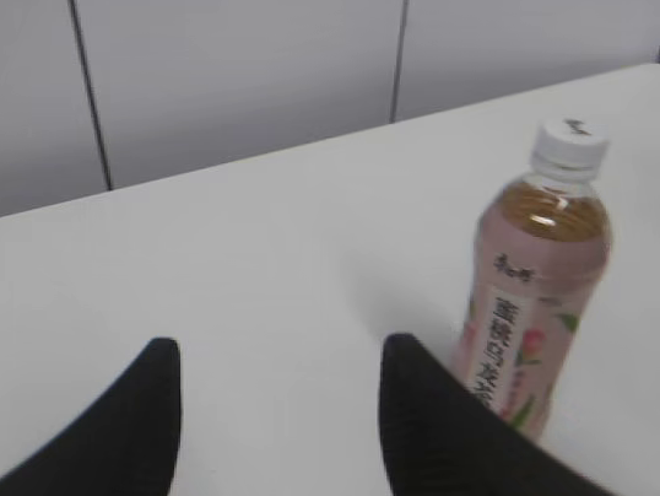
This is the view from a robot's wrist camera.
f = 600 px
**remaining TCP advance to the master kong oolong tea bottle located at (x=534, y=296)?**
About 0.163 meters

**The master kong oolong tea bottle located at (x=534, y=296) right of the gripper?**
Yes

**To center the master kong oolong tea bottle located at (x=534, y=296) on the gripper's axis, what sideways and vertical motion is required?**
Right: 0.127 meters, down: 0.075 meters

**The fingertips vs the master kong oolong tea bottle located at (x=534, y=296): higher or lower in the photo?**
Lower

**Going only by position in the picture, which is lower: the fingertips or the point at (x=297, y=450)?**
The point at (x=297, y=450)

